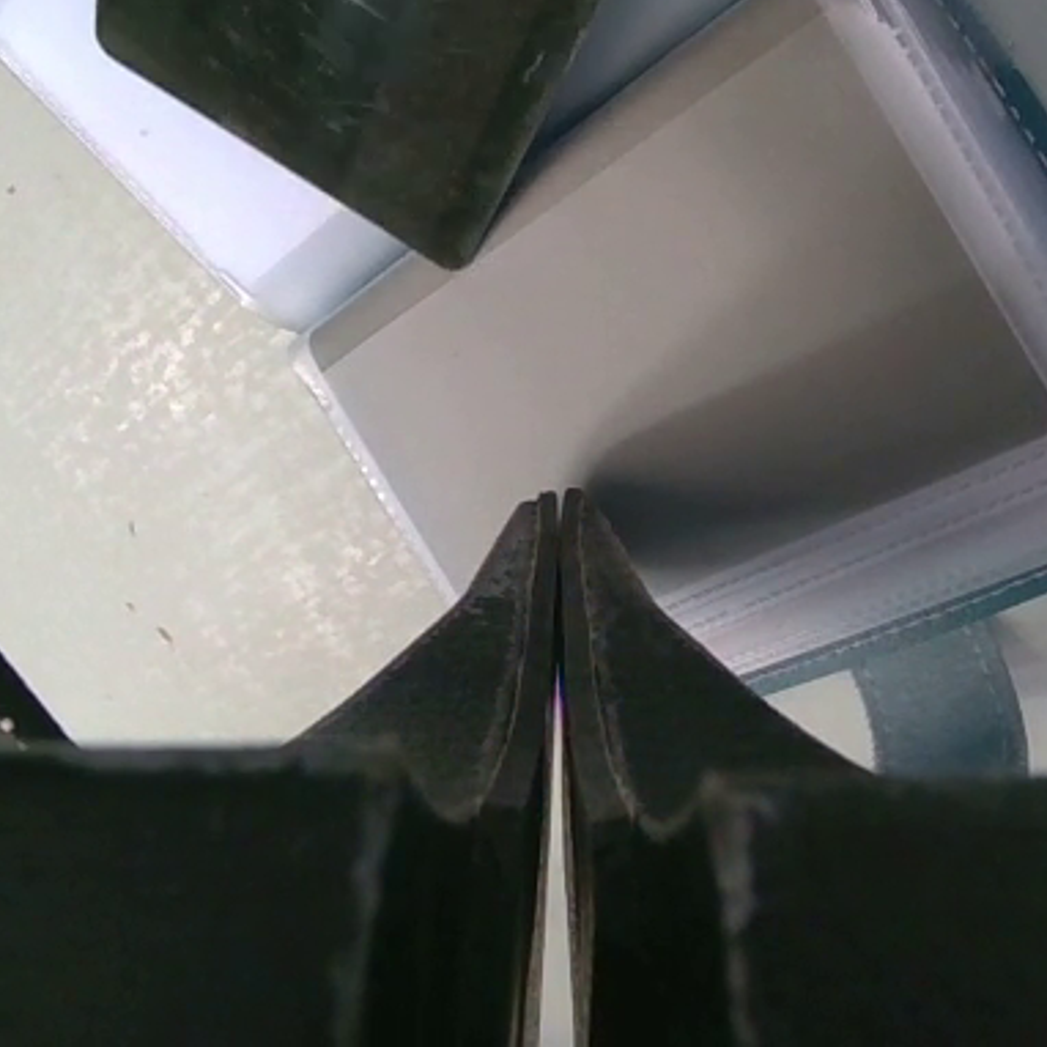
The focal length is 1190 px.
* **the grey card near (x=716, y=346) est. width:** 5.2 cm
